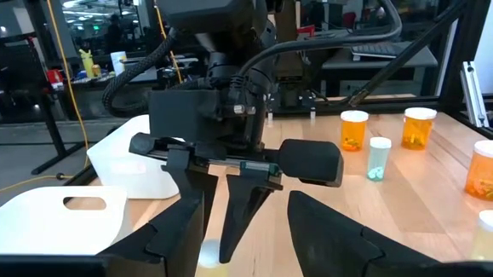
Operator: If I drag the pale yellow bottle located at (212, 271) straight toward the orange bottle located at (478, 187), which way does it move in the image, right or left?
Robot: right
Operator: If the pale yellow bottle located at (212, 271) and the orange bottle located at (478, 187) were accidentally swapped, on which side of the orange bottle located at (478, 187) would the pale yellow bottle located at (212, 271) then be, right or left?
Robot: right
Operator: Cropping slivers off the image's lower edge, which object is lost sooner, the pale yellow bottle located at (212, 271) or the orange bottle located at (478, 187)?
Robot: the pale yellow bottle
